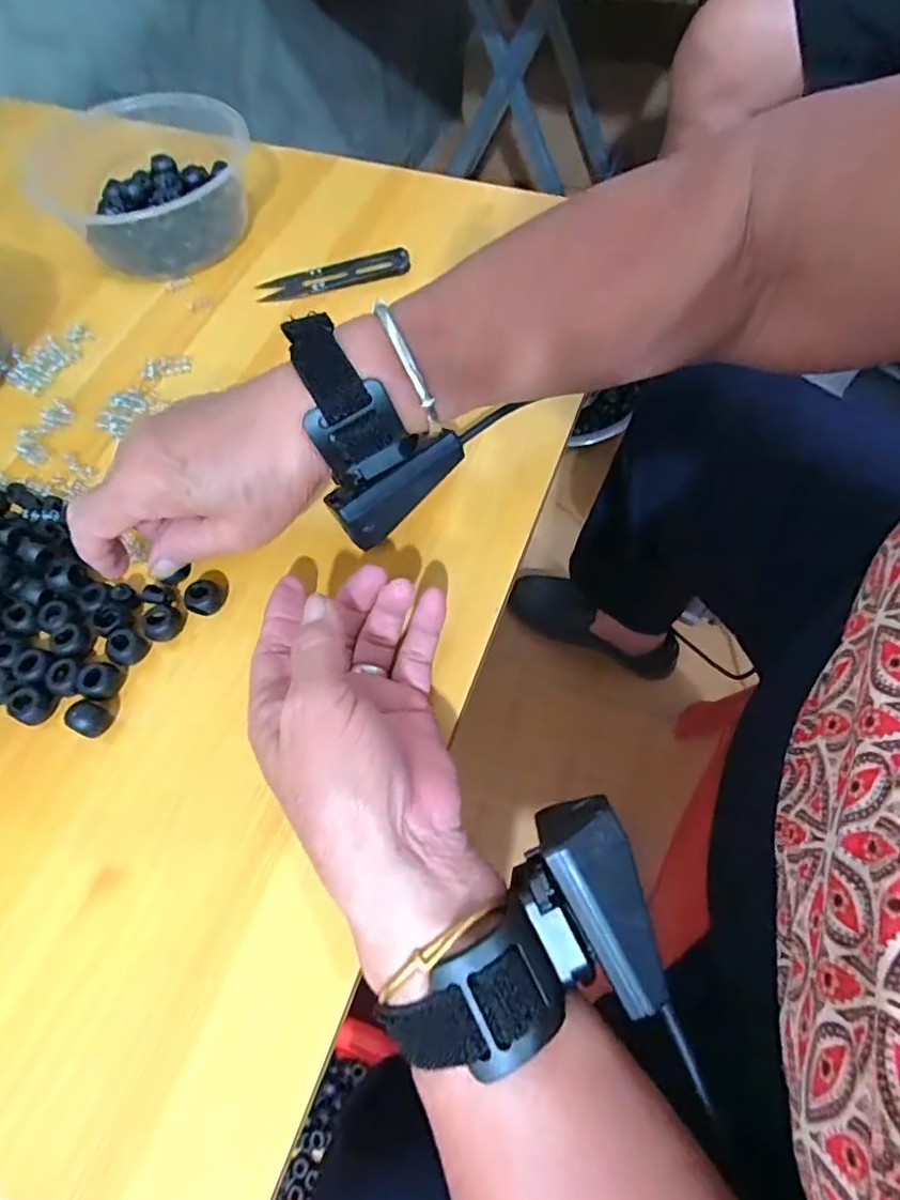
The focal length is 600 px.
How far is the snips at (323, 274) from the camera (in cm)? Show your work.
Opposite edges: (259, 296), (410, 259)
Actual span ≈ 10.3 cm
Span in the image = √((410 − 259)² + (296 − 259)²) = 155 px
Distance from the camera = focal length × actual span ÷ span in the image = 600 × 10.3 ÷ 155 = 39.9 cm
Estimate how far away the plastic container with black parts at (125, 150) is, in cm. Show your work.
Opposite edges: (24, 185), (247, 185)
Actual span ≈ 15.5 cm
Span in the image = 247 − 24 = 223 px
Distance from the camera = focal length × actual span ÷ span in the image = 600 × 15.5 ÷ 223 = 41.7 cm
